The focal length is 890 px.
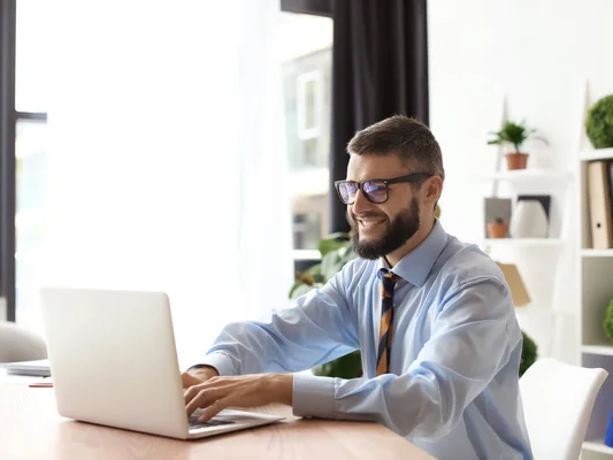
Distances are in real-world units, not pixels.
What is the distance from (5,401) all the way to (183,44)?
98.7 inches

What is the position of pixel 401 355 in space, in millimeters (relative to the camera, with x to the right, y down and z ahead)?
(207, 273, 1939)

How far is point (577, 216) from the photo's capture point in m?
3.28

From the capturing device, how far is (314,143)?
4.69 meters

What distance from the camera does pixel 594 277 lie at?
333cm

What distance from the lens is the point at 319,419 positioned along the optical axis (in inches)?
62.3

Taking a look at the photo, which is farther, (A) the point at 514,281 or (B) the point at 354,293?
(A) the point at 514,281

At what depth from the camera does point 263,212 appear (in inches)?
165

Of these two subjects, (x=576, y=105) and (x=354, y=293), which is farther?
(x=576, y=105)

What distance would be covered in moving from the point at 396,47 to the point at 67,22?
167 centimetres

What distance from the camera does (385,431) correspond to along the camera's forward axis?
4.85 feet

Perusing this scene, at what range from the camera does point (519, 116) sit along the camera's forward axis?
12.8ft

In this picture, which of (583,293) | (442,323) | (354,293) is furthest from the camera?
(583,293)

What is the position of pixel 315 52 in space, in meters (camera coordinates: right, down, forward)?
(0.05, -0.93, 4.69)

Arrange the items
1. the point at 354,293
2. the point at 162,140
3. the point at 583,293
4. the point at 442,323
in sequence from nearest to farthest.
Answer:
the point at 442,323 → the point at 354,293 → the point at 583,293 → the point at 162,140

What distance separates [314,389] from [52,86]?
260 cm

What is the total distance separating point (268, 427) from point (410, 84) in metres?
3.32

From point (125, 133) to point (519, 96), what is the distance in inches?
67.7

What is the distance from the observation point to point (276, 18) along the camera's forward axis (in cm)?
420

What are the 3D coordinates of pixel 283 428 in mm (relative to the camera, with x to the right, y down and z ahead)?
(-39, 334, 1506)

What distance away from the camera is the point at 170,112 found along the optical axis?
3.99 meters

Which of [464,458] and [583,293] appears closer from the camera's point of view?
[464,458]

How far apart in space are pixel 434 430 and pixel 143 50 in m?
2.78
